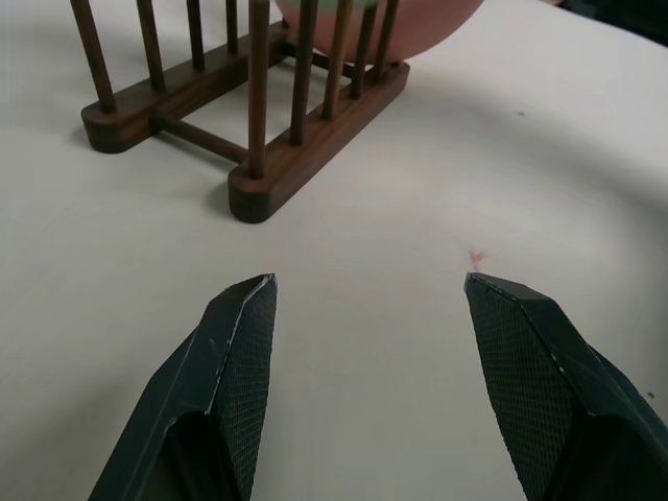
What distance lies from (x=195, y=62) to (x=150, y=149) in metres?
0.080

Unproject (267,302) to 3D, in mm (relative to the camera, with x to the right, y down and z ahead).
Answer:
(-16, 12, 96)

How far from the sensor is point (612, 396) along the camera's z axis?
60 millimetres

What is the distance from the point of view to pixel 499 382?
8.5cm

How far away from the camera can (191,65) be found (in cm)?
28.2

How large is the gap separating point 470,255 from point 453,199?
4.4 centimetres

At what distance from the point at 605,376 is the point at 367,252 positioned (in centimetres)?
14.6

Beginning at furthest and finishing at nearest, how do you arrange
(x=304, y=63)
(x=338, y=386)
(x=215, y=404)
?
(x=304, y=63)
(x=338, y=386)
(x=215, y=404)

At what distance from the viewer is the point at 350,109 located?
0.275m

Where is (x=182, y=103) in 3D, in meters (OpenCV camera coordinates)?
(-0.097, -0.094, 0.262)

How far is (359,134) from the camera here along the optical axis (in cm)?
28.3

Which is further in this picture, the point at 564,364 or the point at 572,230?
the point at 572,230

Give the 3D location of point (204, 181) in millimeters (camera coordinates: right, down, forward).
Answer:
(-71, -39, 225)

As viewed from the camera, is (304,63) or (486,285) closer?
(486,285)

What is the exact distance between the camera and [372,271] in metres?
0.196

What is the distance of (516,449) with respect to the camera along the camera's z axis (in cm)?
7.7

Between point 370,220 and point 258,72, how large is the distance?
3.59 inches

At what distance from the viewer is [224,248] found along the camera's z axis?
0.193 meters

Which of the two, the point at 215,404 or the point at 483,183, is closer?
the point at 215,404

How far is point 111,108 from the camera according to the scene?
230 millimetres

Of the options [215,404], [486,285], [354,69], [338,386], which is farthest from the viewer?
[354,69]

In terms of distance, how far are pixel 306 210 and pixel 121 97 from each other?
0.133 meters
